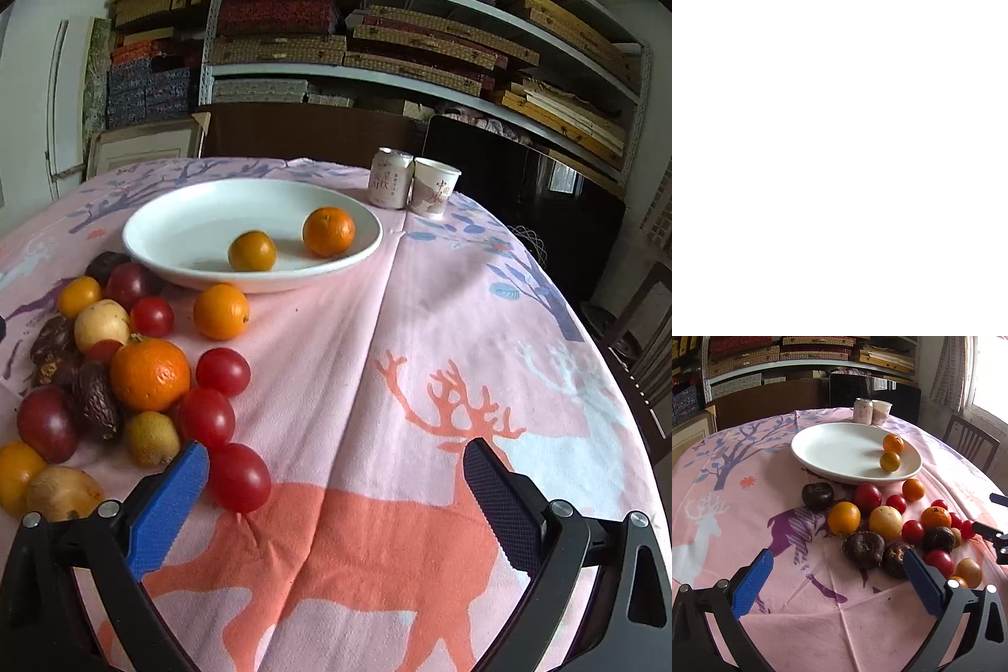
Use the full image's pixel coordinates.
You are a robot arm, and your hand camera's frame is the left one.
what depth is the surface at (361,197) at The camera is 48.1 cm from the surface at (361,197).
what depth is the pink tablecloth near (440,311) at The camera is 25.5 cm from the pink tablecloth near (440,311).
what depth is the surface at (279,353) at The camera is 20.2 cm from the surface at (279,353).
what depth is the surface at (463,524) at The camera is 12.8 cm from the surface at (463,524).
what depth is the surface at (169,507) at The camera is 7.4 cm from the surface at (169,507).
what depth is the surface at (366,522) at The camera is 12.6 cm from the surface at (366,522).
